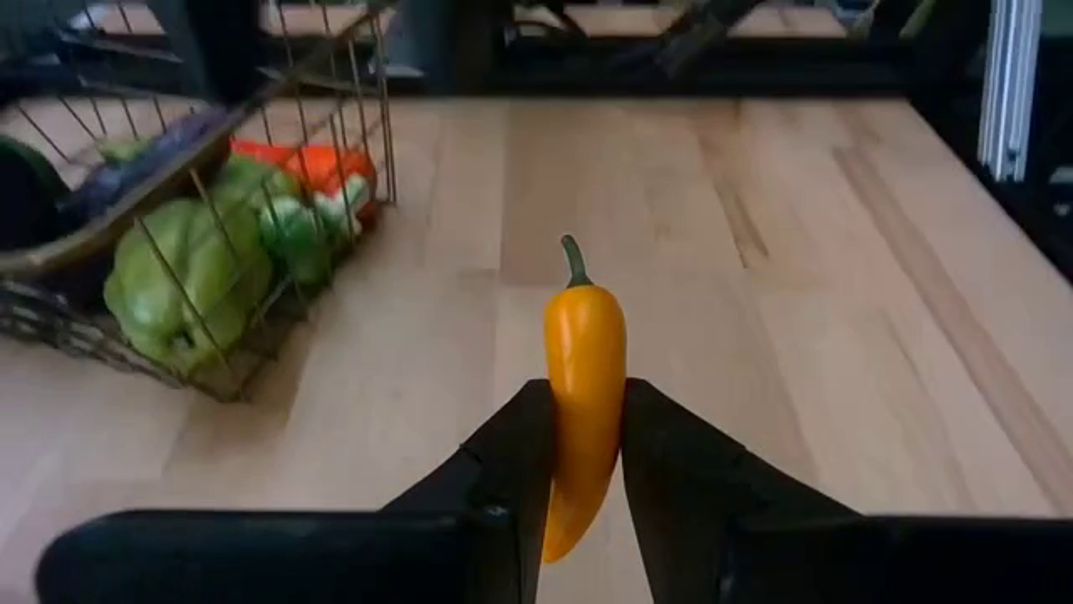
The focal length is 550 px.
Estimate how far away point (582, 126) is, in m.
0.41
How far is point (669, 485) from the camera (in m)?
0.08
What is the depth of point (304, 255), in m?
0.28
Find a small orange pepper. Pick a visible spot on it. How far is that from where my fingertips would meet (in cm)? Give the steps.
Where the fingertips would meet: pixel (592, 402), depth ≈ 11.0 cm
Small orange pepper: pixel (584, 361), depth ≈ 9.8 cm
Ahead = object depth - fingertip depth = 9.8 - 11.0 = -1.2 cm
Right of the fingertips ≈ -0.2 cm
Down from the fingertips ≈ -0.9 cm
Total distance = √(ahead² + right² + down²) = √((-1.2)² + (-0.2)² + (-0.9)²) = 1.5 cm
